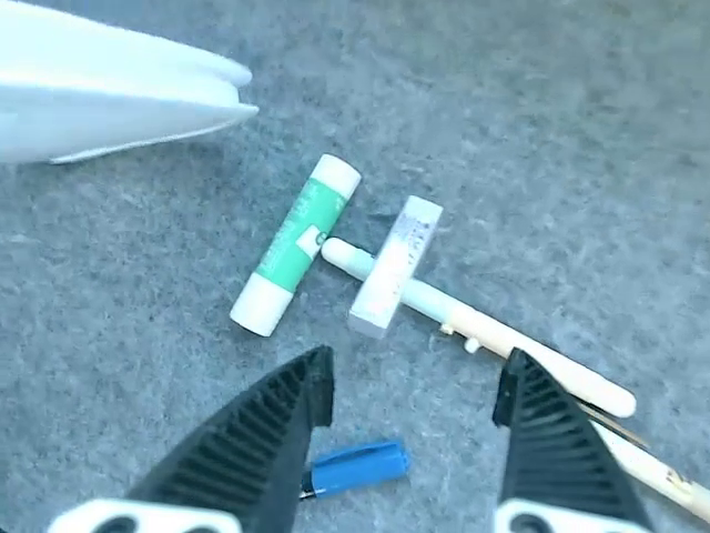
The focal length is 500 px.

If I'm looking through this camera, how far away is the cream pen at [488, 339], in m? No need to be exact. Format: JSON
{"result_m": 0.20}
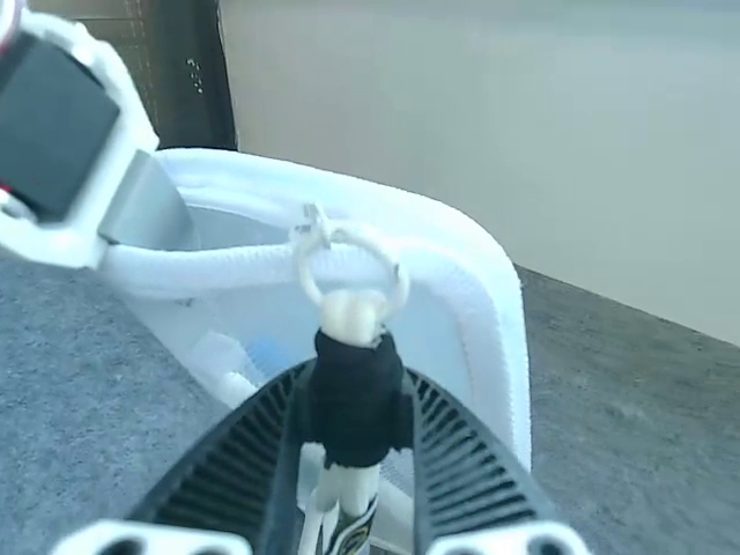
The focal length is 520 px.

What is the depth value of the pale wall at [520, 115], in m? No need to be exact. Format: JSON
{"result_m": 0.43}
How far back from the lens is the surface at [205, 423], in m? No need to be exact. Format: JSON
{"result_m": 0.32}
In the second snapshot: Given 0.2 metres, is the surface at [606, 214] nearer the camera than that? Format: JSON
{"result": false}
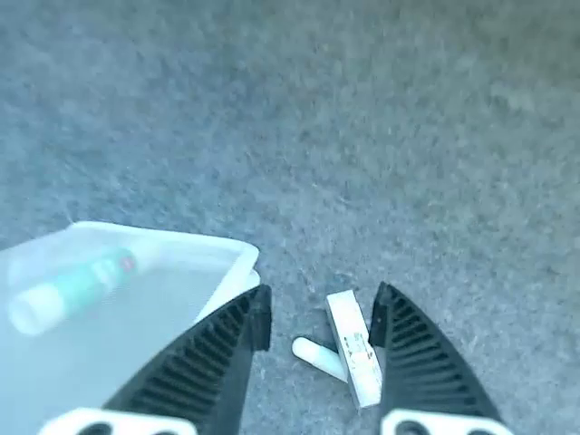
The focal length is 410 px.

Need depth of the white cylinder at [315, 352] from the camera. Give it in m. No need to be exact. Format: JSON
{"result_m": 0.23}
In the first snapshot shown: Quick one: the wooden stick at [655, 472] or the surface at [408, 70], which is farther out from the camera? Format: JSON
{"result": "surface at [408, 70]"}
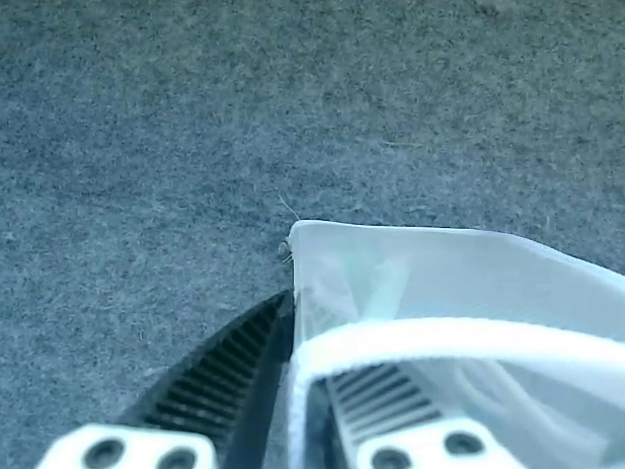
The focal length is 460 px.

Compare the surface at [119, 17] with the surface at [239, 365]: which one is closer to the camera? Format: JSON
{"result": "surface at [239, 365]"}
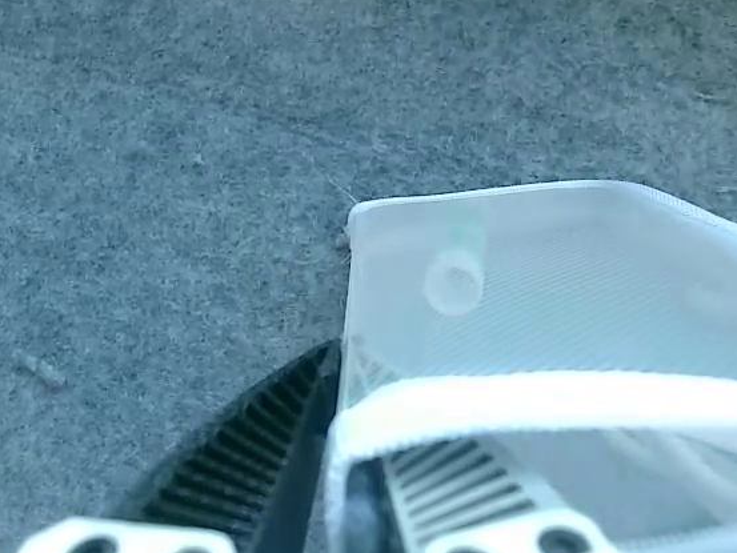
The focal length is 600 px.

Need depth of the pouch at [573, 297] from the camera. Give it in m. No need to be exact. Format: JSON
{"result_m": 0.25}
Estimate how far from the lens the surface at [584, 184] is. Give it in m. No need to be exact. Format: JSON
{"result_m": 0.27}
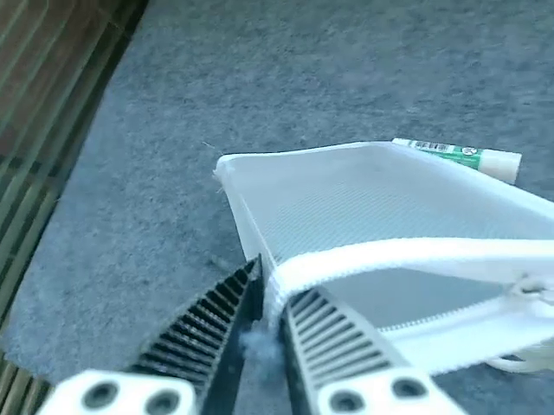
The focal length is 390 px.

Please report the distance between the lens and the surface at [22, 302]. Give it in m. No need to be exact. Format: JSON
{"result_m": 0.42}
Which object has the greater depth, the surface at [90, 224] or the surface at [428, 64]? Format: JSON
{"result": "surface at [90, 224]"}
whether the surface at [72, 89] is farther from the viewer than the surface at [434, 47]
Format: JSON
{"result": true}
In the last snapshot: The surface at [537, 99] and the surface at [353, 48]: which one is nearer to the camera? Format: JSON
{"result": "surface at [537, 99]"}
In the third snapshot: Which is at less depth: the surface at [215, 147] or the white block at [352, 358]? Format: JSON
{"result": "white block at [352, 358]"}
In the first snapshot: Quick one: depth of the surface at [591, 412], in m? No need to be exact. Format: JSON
{"result_m": 0.20}
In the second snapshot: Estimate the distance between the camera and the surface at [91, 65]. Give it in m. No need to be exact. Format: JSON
{"result_m": 0.13}
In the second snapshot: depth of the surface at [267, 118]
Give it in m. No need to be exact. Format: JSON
{"result_m": 0.63}
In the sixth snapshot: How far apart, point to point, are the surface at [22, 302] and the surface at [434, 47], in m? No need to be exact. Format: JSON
{"result_m": 0.47}
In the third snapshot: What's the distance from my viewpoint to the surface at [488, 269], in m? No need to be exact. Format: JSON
{"result_m": 0.24}
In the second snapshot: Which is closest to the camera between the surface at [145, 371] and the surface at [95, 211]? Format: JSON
{"result": "surface at [95, 211]"}
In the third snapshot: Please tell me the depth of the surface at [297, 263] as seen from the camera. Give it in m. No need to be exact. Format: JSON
{"result_m": 0.25}
